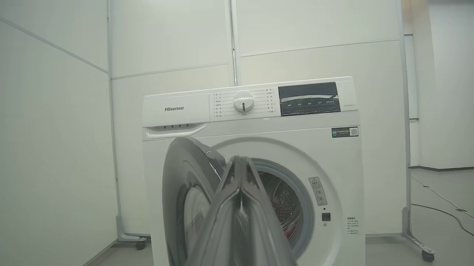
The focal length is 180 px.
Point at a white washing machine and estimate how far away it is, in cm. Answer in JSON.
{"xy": [285, 123], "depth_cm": 42.4}
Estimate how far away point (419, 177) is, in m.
2.051
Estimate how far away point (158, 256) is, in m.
0.469
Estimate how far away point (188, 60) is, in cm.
91.0
